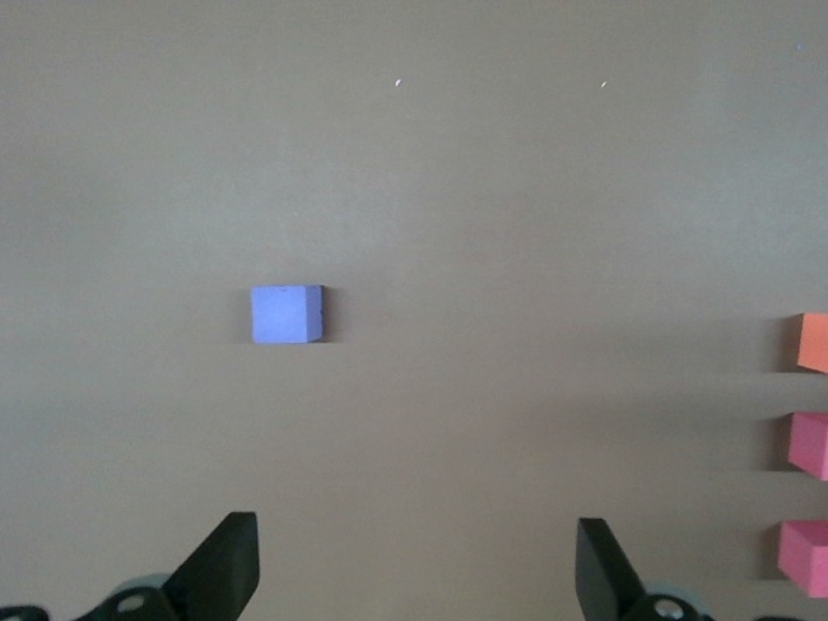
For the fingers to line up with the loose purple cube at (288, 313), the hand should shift 162 mm to the left.
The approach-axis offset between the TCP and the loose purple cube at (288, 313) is 412 mm.
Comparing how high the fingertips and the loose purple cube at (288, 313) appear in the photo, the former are lower.
